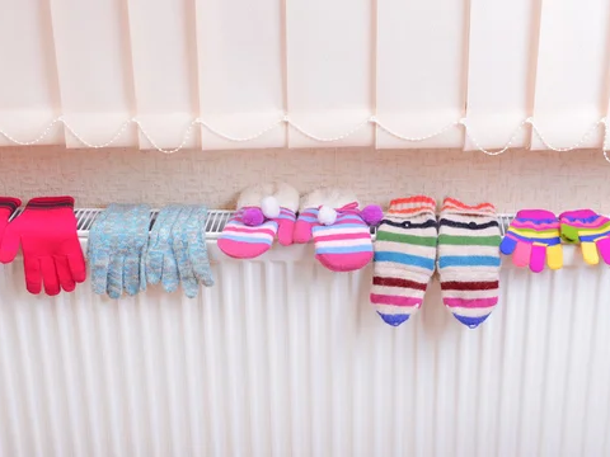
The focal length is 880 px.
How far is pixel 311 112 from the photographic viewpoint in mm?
1286

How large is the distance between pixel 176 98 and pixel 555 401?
0.76m

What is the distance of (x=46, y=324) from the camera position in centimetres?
139

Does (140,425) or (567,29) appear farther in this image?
(140,425)

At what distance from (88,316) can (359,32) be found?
0.61 m

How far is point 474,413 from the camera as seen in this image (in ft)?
4.64

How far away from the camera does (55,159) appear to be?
141 cm

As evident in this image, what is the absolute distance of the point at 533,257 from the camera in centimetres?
126

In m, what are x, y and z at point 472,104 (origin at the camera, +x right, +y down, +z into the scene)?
(0.24, -0.18, 1.27)

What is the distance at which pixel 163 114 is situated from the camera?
1293mm

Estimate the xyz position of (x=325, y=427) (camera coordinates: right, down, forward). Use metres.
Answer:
(0.03, 0.33, 1.44)

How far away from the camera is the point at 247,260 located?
133 centimetres

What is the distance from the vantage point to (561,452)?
4.69ft

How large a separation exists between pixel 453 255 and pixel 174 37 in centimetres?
51

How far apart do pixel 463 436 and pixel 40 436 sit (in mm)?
703

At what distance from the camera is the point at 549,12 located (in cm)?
121

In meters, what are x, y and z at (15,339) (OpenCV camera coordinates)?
(-0.47, 0.18, 1.40)

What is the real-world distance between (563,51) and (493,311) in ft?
1.30

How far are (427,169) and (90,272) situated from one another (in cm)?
55
